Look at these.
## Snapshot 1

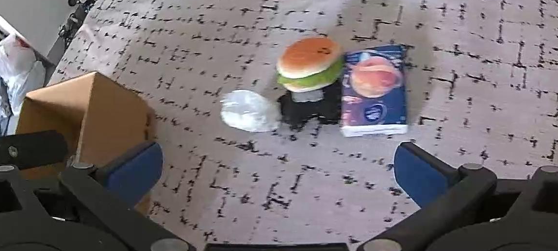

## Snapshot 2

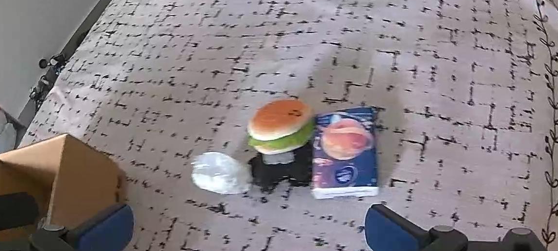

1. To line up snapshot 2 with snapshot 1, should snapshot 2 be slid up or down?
up
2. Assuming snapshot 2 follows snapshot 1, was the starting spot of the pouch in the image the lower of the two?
no
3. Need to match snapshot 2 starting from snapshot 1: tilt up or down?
up
